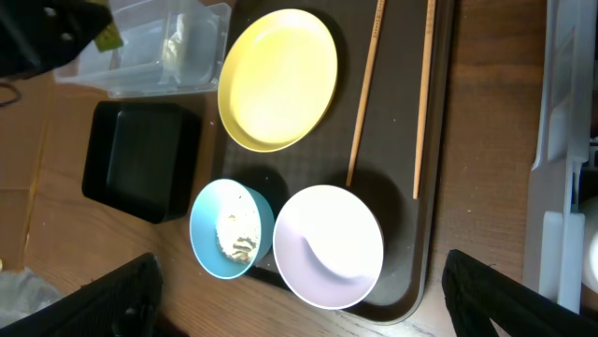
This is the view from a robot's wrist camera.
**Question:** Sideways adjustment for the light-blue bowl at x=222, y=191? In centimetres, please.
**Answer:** 9.9 cm left.

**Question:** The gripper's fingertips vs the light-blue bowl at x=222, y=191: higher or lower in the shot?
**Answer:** Lower.

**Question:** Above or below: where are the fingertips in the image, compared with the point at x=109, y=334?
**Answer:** Above.

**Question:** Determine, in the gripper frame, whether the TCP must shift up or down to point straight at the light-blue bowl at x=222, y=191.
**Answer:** Down.

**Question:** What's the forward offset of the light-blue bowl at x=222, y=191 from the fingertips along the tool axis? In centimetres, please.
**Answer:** 28.1 cm.

